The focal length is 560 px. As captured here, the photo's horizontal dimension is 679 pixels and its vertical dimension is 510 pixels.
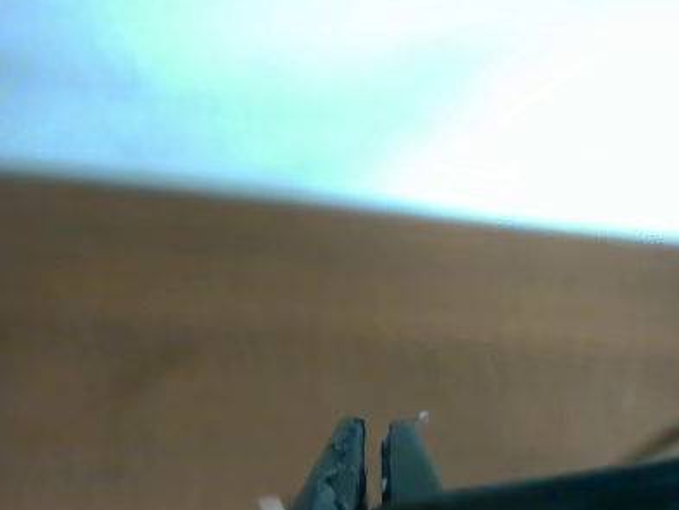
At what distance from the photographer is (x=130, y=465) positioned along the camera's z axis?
46.2 centimetres

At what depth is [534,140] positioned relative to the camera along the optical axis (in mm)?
530

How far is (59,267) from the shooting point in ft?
1.787

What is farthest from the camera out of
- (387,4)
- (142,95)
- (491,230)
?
(491,230)

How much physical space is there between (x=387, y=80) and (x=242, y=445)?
1.091 feet

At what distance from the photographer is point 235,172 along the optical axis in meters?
0.585

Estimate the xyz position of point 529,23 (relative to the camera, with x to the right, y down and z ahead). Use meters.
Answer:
(0.148, -0.181, 0.424)

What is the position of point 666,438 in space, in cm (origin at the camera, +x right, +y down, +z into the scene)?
(32.7, 18.4, 53.3)

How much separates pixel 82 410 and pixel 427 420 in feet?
0.968

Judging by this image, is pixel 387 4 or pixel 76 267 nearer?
pixel 387 4

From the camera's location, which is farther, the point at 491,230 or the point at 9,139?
the point at 491,230

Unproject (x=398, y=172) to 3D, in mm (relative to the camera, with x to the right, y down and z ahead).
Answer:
(62, -85, 576)

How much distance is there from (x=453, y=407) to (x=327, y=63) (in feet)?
1.078

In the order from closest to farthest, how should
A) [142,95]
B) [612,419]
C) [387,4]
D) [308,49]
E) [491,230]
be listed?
[387,4] < [308,49] < [142,95] < [612,419] < [491,230]

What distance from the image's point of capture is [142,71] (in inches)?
18.92

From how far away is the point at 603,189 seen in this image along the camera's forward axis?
23.09 inches

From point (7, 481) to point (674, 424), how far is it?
600 millimetres

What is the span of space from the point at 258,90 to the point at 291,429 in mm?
295

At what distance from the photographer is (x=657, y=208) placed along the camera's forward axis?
2.011ft

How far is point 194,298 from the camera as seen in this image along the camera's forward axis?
1.791 ft

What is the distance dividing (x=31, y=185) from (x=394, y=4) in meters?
0.405

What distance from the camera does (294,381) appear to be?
1.693 ft

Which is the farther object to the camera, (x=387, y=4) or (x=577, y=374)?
(x=577, y=374)
